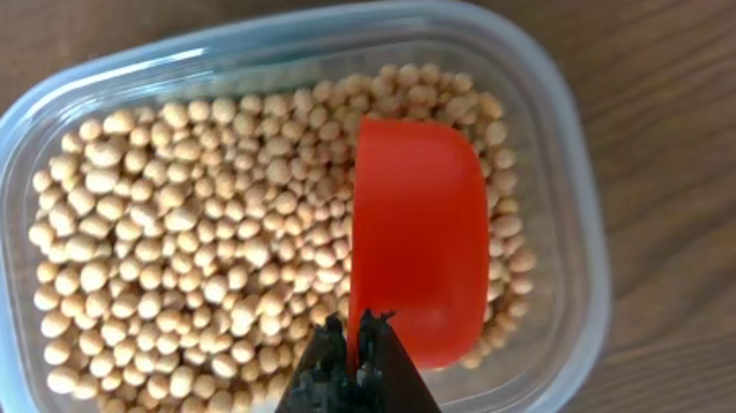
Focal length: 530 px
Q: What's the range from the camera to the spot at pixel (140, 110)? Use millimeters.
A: 144 millimeters
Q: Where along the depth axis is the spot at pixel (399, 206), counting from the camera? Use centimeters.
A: 11.3 centimeters
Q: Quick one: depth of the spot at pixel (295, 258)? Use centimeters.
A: 15.6 centimeters
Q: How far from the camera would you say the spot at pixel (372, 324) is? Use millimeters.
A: 91 millimeters
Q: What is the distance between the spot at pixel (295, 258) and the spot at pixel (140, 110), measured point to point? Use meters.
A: 0.061 meters
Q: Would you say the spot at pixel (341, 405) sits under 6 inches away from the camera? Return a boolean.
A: True
